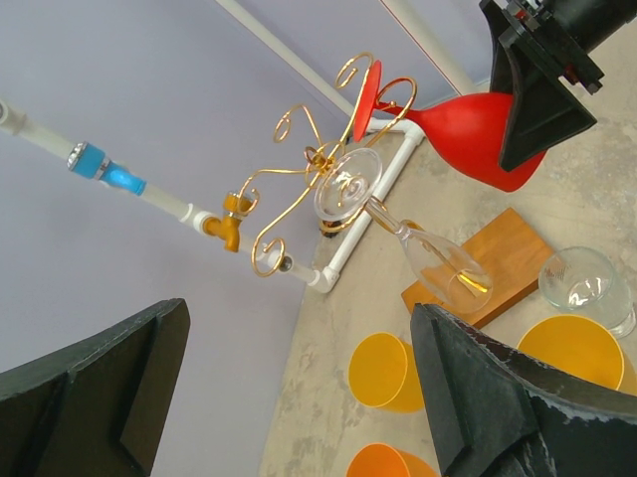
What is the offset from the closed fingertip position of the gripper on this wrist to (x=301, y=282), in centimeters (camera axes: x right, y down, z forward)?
(-3.0, 6.8, 75.5)

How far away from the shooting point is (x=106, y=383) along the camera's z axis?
0.093 metres

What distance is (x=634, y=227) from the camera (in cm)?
50.0

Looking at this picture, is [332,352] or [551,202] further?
[332,352]

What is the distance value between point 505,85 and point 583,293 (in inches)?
9.42

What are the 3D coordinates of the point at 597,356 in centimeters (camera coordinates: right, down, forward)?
(24.3, 10.3, 36.7)

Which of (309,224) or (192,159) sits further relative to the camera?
(309,224)

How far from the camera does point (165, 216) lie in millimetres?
730

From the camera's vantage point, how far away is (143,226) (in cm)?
70.2

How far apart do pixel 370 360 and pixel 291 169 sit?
536 mm

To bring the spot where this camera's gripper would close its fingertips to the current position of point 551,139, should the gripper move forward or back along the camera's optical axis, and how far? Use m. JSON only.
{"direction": "forward", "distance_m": 0.205}

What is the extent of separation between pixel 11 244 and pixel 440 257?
0.562 metres

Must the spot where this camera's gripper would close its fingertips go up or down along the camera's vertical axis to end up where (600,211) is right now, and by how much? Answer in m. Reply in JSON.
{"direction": "up", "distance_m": 0.060}

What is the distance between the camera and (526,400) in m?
0.070

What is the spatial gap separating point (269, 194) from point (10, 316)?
0.486 metres

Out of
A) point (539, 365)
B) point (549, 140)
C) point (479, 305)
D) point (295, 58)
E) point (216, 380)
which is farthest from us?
point (295, 58)

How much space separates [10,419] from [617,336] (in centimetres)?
55.4

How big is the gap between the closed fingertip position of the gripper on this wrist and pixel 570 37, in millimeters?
311

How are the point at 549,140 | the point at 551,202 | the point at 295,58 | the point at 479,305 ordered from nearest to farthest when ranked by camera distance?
the point at 549,140 < the point at 479,305 < the point at 551,202 < the point at 295,58

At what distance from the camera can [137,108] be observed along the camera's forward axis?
72.0cm

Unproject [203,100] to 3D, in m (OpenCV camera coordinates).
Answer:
(-0.217, -0.260, 0.808)

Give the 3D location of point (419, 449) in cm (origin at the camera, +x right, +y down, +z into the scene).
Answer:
(13.4, 28.1, 56.3)

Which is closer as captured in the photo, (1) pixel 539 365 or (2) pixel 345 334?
(1) pixel 539 365

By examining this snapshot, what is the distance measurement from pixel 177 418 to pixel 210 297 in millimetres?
204

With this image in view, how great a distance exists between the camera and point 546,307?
1.741ft

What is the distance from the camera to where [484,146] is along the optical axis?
38.3cm

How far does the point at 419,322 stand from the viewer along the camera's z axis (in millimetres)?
140
